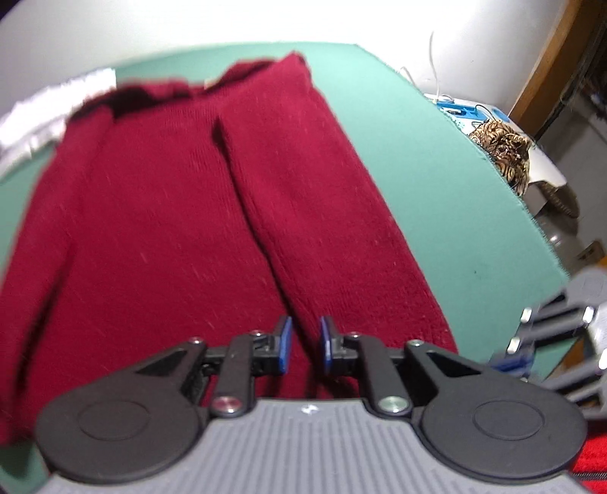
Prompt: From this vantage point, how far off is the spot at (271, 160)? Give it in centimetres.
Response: 24

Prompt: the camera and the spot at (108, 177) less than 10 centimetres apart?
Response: No

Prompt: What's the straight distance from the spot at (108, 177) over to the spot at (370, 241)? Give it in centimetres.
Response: 25

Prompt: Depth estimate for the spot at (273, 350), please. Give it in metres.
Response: 0.10

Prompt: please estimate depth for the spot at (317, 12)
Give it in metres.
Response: 0.50

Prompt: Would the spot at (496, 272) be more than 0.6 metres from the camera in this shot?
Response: No

